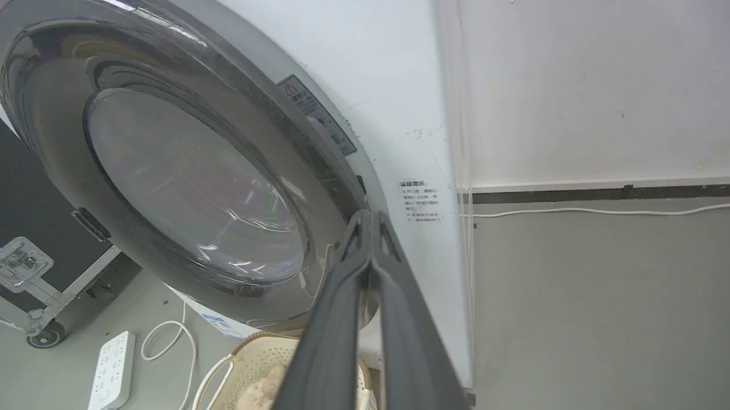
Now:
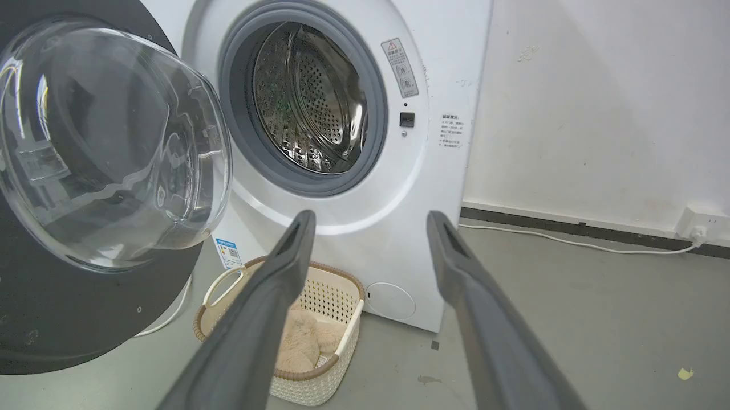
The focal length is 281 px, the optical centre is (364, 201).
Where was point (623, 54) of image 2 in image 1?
out of view
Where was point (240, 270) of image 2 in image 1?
[229, 360]
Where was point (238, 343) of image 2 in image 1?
on the gripper
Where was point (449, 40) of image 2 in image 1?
[371, 69]
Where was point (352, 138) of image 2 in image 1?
hidden
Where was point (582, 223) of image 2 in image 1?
[628, 186]
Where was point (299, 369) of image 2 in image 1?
out of view
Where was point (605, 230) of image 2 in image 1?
[659, 189]
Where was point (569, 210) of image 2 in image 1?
[610, 174]
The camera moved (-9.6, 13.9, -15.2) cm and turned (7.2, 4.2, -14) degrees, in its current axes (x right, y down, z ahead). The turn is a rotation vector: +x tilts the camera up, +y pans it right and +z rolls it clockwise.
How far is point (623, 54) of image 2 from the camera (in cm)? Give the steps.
In image 1: out of view, so can't triangulate
Depth by eye: about 67.4 cm
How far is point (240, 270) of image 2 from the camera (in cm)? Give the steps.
In image 1: (229, 360)
Lens distortion: small
With the camera's turn undone = (229, 360) rotated by (-7.2, -4.2, 14) degrees = (147, 373)
Parallax in y = 373 - 270 = 103 px
Pixels from centre = 373 - 201 = 172 px
Depth = (focal length * move down - pixels from centre * move ahead) / parallax = (281 * 13.9 - 172 * (-15.2)) / 103 = (3905.9 - (-2614.4)) / 103 = 6520.3 / 103 = 63.3 cm
